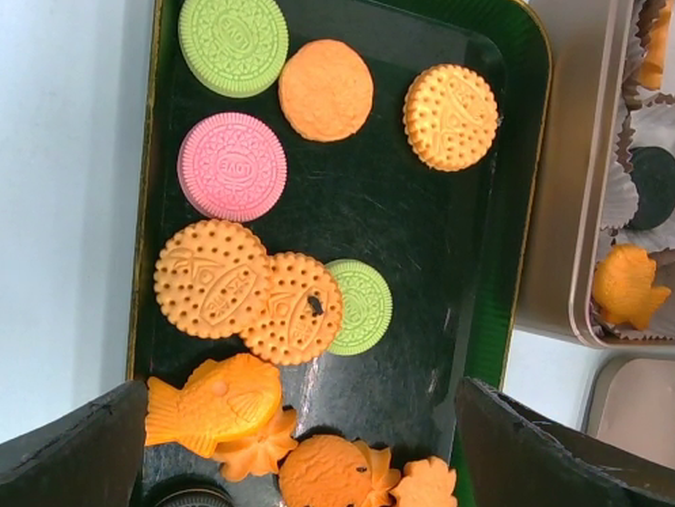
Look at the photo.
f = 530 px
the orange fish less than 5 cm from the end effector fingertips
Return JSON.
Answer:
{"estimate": false}
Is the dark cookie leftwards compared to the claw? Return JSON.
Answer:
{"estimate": false}
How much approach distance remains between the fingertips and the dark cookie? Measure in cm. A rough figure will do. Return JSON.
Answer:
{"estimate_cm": 17}
